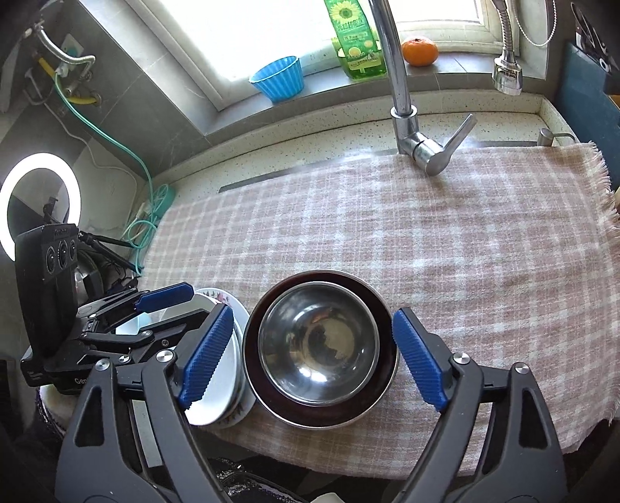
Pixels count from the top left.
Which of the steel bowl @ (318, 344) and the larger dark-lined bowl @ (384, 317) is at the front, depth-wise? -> larger dark-lined bowl
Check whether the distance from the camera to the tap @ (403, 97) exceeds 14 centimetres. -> yes
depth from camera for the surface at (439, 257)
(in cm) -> 24.4
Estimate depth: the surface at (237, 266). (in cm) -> 35.1
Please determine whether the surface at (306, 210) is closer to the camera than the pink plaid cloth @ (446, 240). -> no
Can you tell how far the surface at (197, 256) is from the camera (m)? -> 0.401
